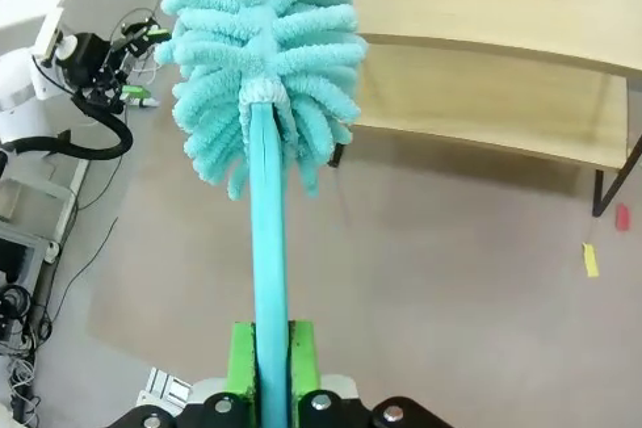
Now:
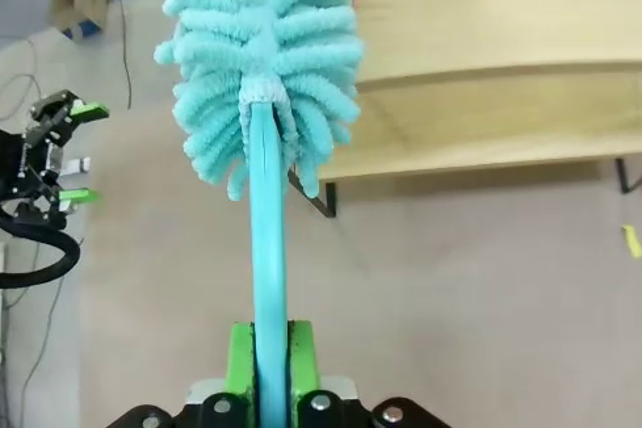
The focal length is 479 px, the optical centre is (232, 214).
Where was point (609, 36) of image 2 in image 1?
[498, 29]
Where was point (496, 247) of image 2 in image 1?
[463, 227]
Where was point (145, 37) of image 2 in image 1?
out of view
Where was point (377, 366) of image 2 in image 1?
[337, 298]
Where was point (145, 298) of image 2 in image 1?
[180, 201]
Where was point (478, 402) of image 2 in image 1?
[409, 354]
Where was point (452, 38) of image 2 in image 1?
[380, 17]
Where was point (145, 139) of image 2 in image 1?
hidden
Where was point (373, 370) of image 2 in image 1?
[333, 300]
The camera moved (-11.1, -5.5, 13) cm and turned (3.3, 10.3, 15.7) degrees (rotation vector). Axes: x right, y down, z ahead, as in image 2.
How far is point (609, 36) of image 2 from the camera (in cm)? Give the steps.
Match in image 1: (498, 29)
Lens distortion: too large to triangulate
Estimated depth ≈ 18.7 cm
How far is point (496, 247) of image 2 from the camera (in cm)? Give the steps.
Match in image 1: (463, 227)
Lens distortion: too large to triangulate
Estimated depth ≈ 49.2 cm
